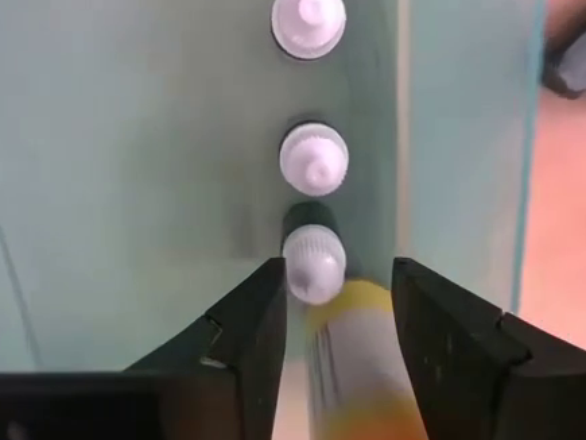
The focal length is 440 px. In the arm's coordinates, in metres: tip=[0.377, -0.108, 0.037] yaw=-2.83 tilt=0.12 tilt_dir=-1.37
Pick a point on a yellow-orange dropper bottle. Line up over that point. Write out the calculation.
Yellow-orange dropper bottle: pixel (352, 347)
Spot straight below the gripper: (346, 273)
Gap right in the picture ~ 0.002 m
Gap up in the picture ~ -0.021 m
Picture right, in the arm's axes = (cos(yaw), sin(yaw)) = (cos(-2.83), sin(-2.83)) = (-0.952, -0.307)
Picture up, in the arm's axes = (-sin(yaw), cos(yaw)) = (0.307, -0.952)
Move = gap right * picture right + gap up * picture up = 0.002 * (-0.952, -0.307) + (-0.021) * (0.307, -0.952) = (-0.008, 0.019) m
Goal = tip + move = (0.377, -0.108) + (-0.008, 0.019) = (0.369, -0.089) m
Distance to move = sqrt((-0.008)**2 + 0.019**2) = 0.021 m
Lined up already (within 0.02 m)? 0.021 >= 0.02, so no
